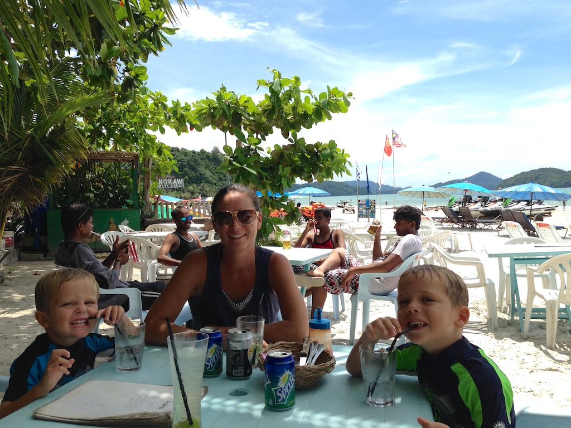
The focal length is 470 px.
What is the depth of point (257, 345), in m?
1.546
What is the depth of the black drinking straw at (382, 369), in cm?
124.9
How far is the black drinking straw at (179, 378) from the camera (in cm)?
105.8
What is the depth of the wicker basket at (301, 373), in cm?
132.9
